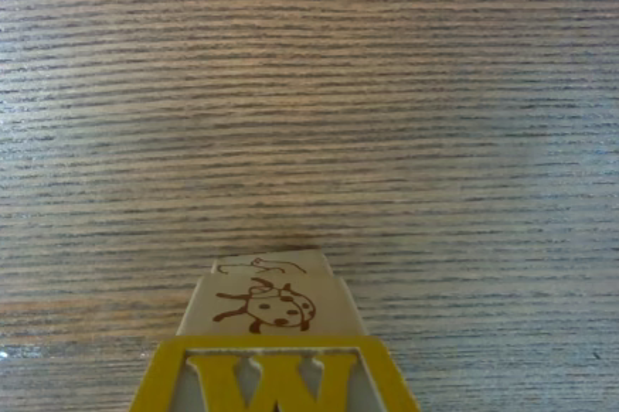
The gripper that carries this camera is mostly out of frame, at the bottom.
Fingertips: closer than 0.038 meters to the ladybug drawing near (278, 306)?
Yep
